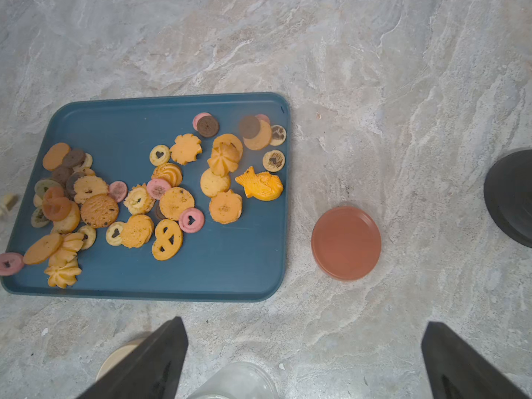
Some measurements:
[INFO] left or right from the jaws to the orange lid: right
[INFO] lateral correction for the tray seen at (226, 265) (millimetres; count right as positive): -99
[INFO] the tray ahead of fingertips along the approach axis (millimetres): 179
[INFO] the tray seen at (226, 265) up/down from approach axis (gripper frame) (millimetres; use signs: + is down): 132
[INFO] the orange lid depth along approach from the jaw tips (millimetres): 183
